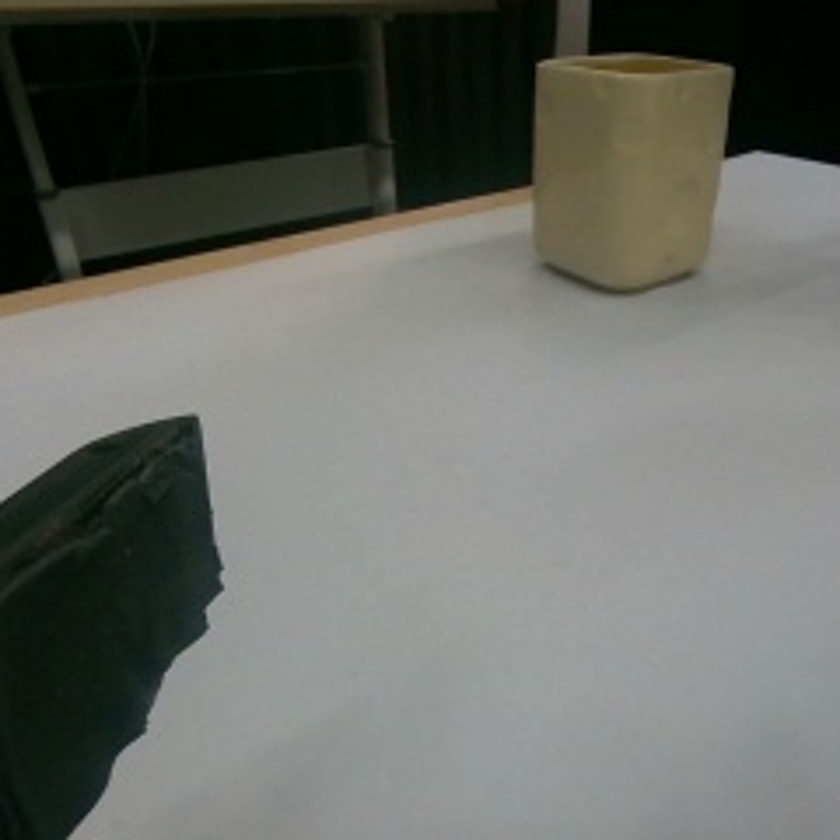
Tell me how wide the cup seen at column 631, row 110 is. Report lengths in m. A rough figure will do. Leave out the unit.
0.10
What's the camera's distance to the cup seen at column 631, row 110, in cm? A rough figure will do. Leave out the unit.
36
